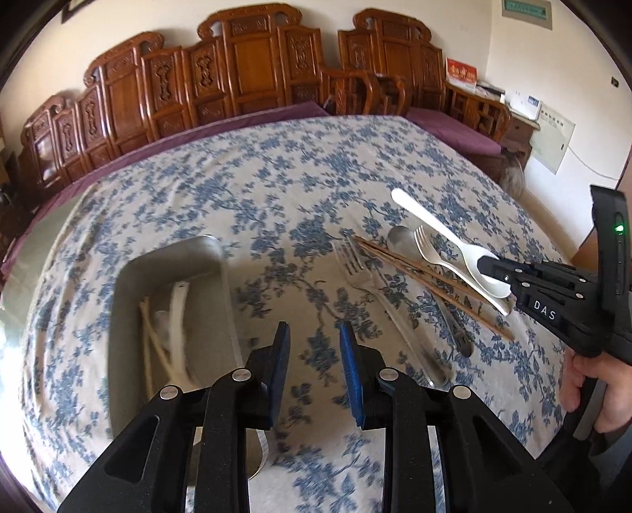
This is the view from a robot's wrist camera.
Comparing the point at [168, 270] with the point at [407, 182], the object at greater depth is the point at [407, 182].
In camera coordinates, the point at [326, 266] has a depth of 258 mm.
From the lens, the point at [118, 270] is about 258 mm away.
